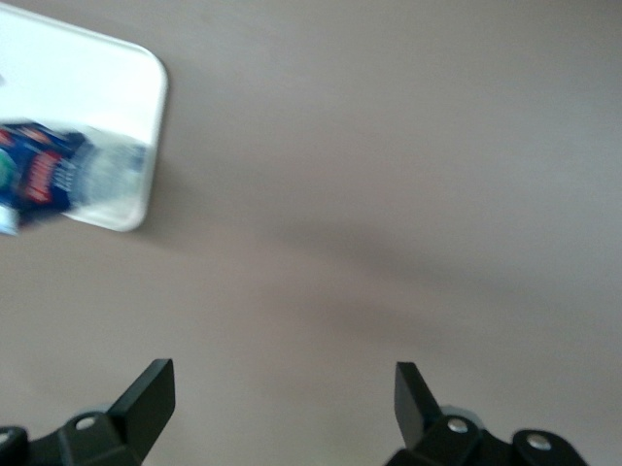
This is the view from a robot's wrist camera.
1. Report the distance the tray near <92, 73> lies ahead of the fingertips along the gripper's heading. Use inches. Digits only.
11.8
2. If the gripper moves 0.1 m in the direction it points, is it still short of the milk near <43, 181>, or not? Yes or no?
Yes
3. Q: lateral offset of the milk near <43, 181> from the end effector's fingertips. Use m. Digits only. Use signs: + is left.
+0.214
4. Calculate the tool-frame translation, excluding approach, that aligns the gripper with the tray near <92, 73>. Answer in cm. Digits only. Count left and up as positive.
+24.4, +21.5
